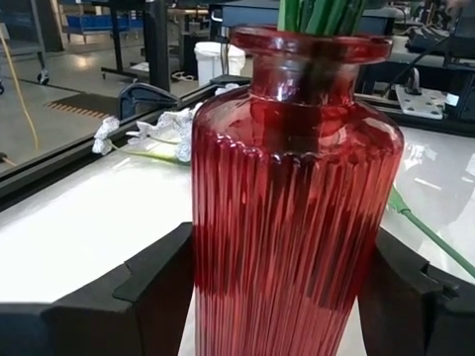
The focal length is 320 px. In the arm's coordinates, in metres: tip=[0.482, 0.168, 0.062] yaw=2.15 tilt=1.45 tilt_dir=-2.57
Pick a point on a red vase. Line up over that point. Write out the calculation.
Red vase: at (293, 199)
Going straight down, the gripper lands: below the picture
Gap right in the picture ~ 0.001 m
Gap up in the picture ~ -0.028 m, after correcting for the viewing angle (in raw pixels, the point is above the landing spot)
Picture right, in the arm's axes = (cos(yaw), sin(yaw)) = (cos(2.15), sin(2.15)) = (-0.547, 0.837)
Picture up, in the arm's axes = (-sin(yaw), cos(yaw)) = (-0.837, -0.547)
Move = gap right * picture right + gap up * picture up = 0.001 * (-0.547, 0.837) + (-0.028) * (-0.837, -0.547) = (0.023, 0.016) m
Target = tip + move = (0.482, 0.168) + (0.023, 0.016) = (0.505, 0.184) m
Distance to move = sqrt(0.023**2 + 0.016**2) = 0.028 m
Lined up before the move (within 0.02 m)? 0.028 >= 0.02, so no
